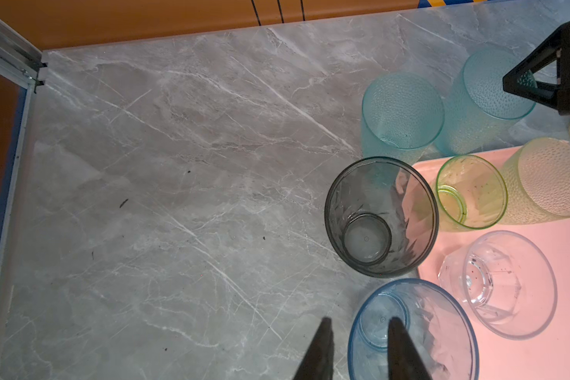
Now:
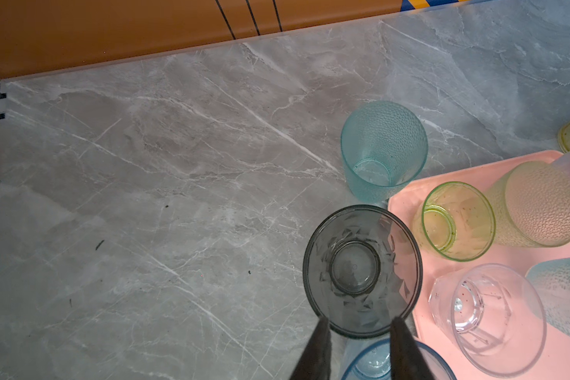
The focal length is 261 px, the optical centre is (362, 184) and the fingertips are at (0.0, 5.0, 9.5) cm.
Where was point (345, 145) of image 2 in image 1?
[365, 109]
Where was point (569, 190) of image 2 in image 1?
out of view
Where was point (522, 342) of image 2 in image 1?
[532, 310]
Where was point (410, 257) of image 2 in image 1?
[424, 221]
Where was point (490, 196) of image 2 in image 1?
[502, 170]
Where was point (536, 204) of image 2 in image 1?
[548, 173]
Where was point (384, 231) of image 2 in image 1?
[399, 197]
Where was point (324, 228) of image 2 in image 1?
[340, 186]
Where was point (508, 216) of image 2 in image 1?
[521, 185]
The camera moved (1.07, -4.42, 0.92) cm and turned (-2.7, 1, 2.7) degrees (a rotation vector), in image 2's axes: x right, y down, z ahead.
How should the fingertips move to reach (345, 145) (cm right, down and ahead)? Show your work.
In image 1: (365, 109)
Lens distortion: small, but non-square pixels can throw off triangulation
Estimated depth ≈ 23.3 cm
Right of the camera ≈ -1.5 cm
Down from the camera ≈ -3.3 cm
From the fingertips = (right, down, depth) − fingertips = (-1.5, -3.3, 23.3) − (0.0, 5.0, 9.5) = (-1.5, -8.3, 13.8) cm
Between the fingers? no
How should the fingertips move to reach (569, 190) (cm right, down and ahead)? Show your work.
In image 1: out of view, so can't triangulate
Estimated depth ≈ 24.8 cm
Right of the camera = (x − centre x) × depth ÷ focal length = (569 − 362) × 24.8 ÷ 261 = 19.7 cm
Down from the camera = (y − centre y) × depth ÷ focal length = (190 − 184) × 24.8 ÷ 261 = 0.6 cm
From the fingertips = (right, down, depth) − fingertips = (19.7, 0.6, 24.8) − (0.0, 5.0, 9.5) = (19.7, -4.4, 15.3) cm
Between the fingers? no
